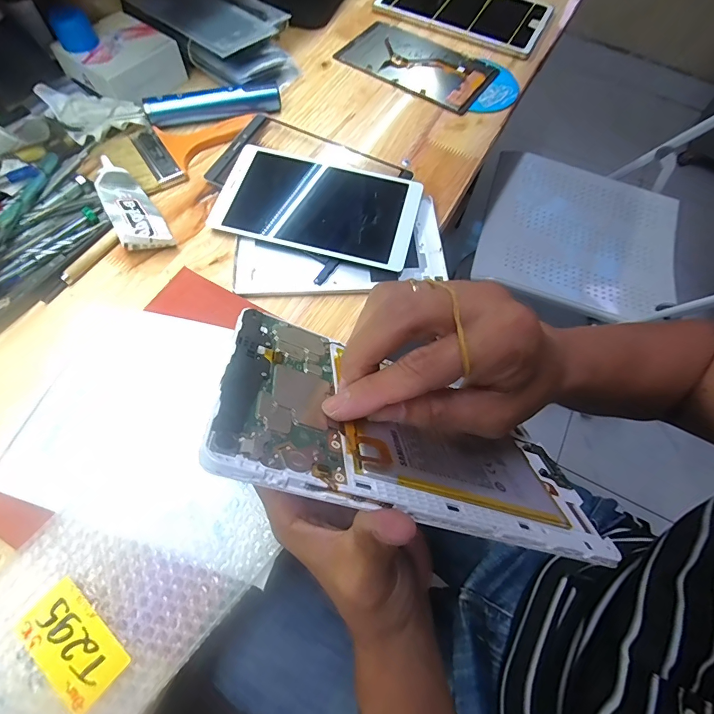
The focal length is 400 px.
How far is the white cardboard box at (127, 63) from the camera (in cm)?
49.4
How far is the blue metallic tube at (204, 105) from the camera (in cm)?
48.0
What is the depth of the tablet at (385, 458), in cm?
20.9
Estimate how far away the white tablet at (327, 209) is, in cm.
43.1
